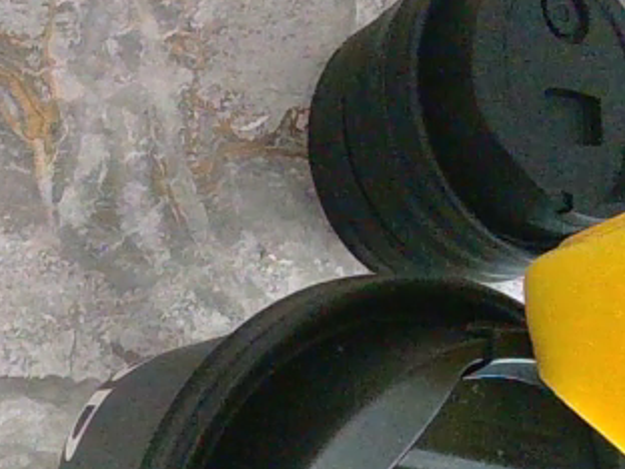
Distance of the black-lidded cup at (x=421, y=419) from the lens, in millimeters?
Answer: approximately 98 mm
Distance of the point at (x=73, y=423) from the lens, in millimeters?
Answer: approximately 194 mm
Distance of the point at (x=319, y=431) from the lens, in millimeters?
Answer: approximately 94 mm
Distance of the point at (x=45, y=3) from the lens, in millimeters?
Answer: approximately 205 mm
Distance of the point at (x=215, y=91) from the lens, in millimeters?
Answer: approximately 228 mm
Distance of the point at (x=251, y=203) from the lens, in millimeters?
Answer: approximately 229 mm
